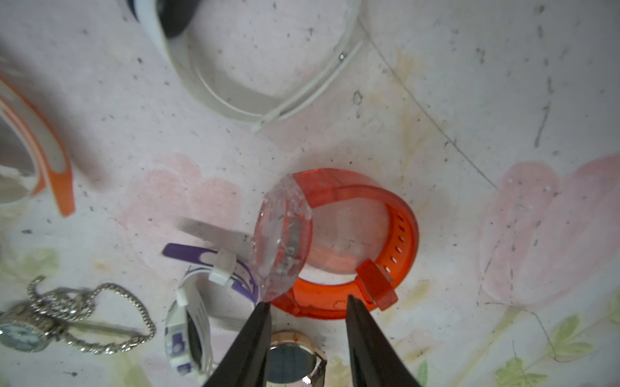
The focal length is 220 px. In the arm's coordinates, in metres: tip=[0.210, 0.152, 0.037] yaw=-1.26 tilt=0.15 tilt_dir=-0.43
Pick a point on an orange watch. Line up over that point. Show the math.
Orange watch: pixel (276, 261)
Spot straight below the gripper: (303, 268)
Offset right in the picture: about -0.011 m
Offset up in the picture: about 0.033 m
Picture right, in the arm's axes = (cos(yaw), sin(yaw)) = (cos(-1.26), sin(-1.26)) = (0.306, -0.952)
Picture up, in the arm's axes = (-sin(yaw), cos(yaw)) = (0.952, 0.306)
Move = offset right * picture right + offset up * picture up = -0.011 * (0.306, -0.952) + 0.033 * (0.952, 0.306) = (0.028, 0.021) m
Goal = tip + move = (0.210, 0.152) + (0.028, 0.021) = (0.238, 0.173) m
Distance to move = sqrt(0.028^2 + 0.021^2) = 0.035 m
Already lined up (within 0.02 m)? 0.035 >= 0.02, so no
